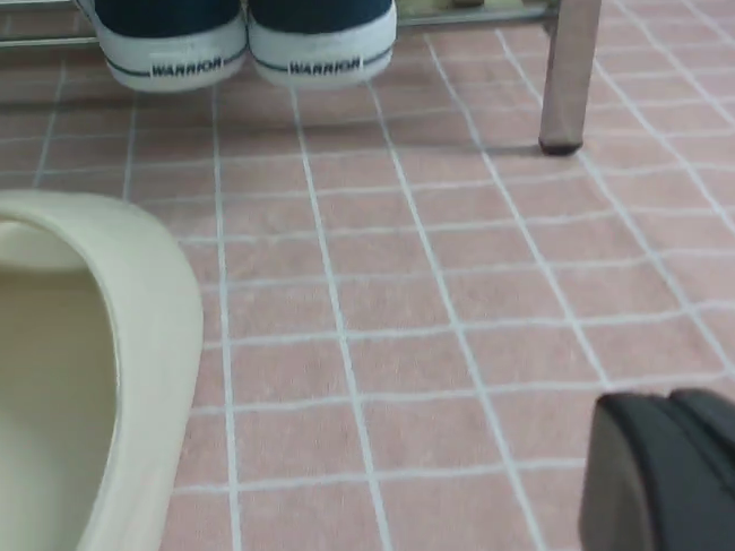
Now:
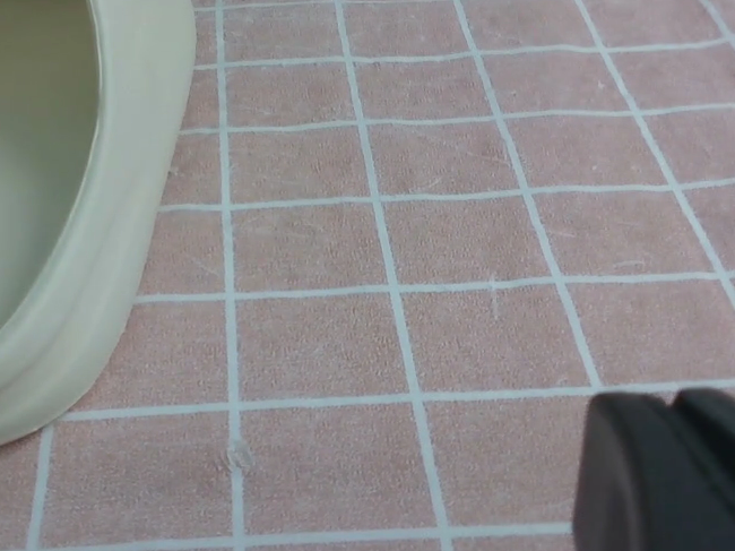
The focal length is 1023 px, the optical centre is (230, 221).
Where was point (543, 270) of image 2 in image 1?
[530, 547]
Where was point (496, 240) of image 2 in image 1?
[485, 517]
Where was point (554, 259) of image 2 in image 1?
[540, 535]
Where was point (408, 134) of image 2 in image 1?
[399, 409]
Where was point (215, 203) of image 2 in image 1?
[223, 483]
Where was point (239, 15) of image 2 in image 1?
[241, 292]
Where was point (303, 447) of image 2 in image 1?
out of view
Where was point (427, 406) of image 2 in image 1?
out of view
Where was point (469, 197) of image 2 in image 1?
[458, 473]
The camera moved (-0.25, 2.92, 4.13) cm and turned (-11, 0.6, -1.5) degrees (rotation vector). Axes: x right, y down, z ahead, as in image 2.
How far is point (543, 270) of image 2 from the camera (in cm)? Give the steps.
Match in image 1: (530, 547)
Lens distortion: small
Corrected for the turn = (530, 547) rotated by (11, -0.6, 1.5) degrees = (501, 347)
Parallax in y = 347 - 270 = 77 px
Pixels from centre = 347 - 221 = 126 px
Depth = (focal length × move down - pixels from centre × move ahead) / parallax = (1023 × 2.92 - 126 × 4.13) / 77 = (2987.16 - 520.38) / 77 = 2466.78 / 77 = 32.0 cm
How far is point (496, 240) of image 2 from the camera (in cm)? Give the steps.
Match in image 1: (485, 517)
Lens distortion: small
Corrected for the turn = (485, 517) rotated by (11, -0.6, 1.5) degrees = (460, 319)
Parallax in y = 319 - 240 = 79 px
Pixels from centre = 319 - 221 = 98 px
Depth = (focal length × move down - pixels from centre × move ahead) / parallax = (1023 × 2.92 - 98 × 4.13) / 79 = (2987.16 - 404.74) / 79 = 2582.42 / 79 = 32.7 cm
